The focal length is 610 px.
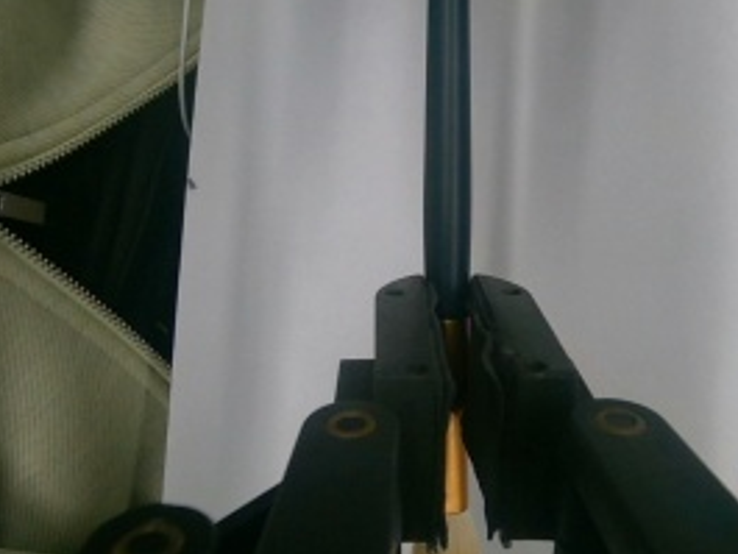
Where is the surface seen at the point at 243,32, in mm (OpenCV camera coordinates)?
(-42, -82, 206)

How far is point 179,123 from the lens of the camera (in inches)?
9.52

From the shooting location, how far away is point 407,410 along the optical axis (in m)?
0.073

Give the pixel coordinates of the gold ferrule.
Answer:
(452, 460)

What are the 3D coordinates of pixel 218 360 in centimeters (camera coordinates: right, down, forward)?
(-4.9, 2.7, 20.0)

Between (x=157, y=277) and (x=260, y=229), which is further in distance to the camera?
(x=157, y=277)

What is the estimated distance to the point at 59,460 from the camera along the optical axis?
21.9 cm

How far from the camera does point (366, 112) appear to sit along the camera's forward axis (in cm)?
20.4

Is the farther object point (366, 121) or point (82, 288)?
point (82, 288)

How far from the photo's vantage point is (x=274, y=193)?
0.664ft

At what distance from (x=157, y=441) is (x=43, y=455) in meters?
0.041

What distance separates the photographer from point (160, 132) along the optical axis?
241 millimetres

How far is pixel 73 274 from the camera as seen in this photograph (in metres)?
0.227

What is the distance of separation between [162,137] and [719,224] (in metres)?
0.208

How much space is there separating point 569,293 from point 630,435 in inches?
5.67

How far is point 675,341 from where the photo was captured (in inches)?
7.89

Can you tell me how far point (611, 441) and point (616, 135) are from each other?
0.546 feet

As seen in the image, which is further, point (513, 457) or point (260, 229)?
point (260, 229)
